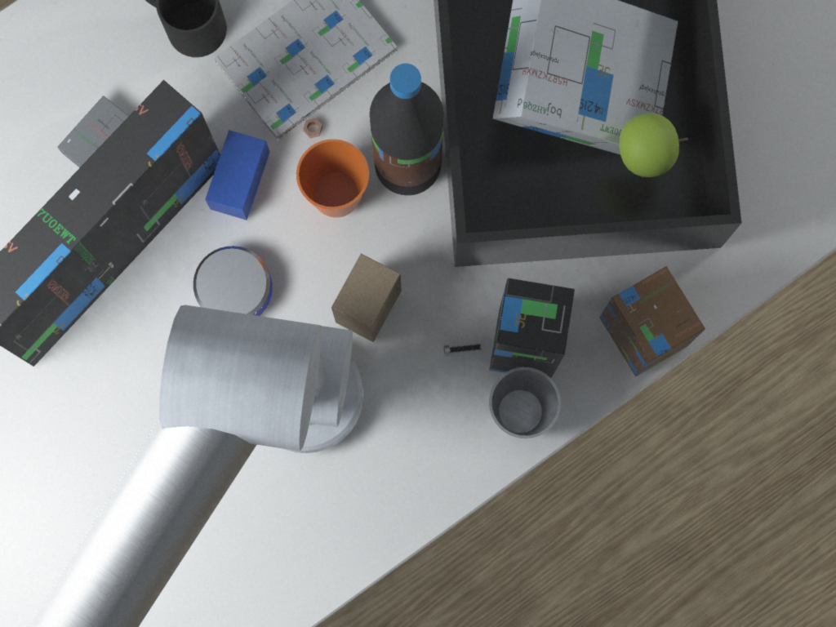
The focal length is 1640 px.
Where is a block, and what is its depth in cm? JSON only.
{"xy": [237, 175], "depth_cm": 180.4}
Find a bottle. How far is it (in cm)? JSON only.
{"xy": [406, 132], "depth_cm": 164.1}
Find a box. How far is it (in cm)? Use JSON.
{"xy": [366, 297], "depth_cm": 172.9}
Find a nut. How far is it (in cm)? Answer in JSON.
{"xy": [309, 124], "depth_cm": 185.6}
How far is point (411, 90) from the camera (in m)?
1.555
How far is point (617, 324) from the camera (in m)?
1.749
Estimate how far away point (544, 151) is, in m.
1.853
